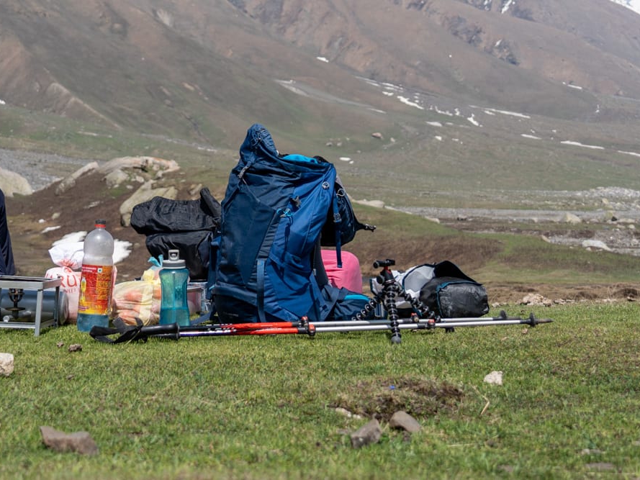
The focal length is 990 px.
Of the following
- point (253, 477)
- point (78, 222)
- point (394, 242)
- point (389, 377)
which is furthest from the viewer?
point (78, 222)

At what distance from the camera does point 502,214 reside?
71316mm

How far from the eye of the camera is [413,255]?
29469mm

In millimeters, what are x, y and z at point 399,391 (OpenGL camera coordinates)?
(536, -1039, -6893)

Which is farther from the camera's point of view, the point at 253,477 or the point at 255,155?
the point at 255,155

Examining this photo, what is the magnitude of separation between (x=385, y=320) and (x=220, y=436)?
426 cm

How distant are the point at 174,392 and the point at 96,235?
318 centimetres

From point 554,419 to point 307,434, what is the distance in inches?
66.2

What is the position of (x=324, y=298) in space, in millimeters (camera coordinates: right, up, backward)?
(37, -624, -10658)

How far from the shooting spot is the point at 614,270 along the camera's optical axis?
26.8 meters

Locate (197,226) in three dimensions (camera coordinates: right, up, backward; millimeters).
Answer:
(-1442, 161, -11553)

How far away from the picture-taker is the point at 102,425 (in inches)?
236

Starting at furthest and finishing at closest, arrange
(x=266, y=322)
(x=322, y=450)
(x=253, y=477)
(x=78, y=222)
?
(x=78, y=222) → (x=266, y=322) → (x=322, y=450) → (x=253, y=477)

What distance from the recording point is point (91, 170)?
138 ft

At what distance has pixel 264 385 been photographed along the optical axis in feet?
24.2

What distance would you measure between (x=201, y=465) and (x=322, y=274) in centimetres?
577

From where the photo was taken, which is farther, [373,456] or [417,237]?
[417,237]

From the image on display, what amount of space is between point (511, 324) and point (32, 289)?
496 centimetres

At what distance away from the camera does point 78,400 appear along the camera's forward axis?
21.8 feet

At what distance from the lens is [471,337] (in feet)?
31.0

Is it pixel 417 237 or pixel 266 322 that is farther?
pixel 417 237

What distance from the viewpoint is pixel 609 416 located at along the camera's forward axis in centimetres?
668

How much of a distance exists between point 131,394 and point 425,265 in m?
6.22
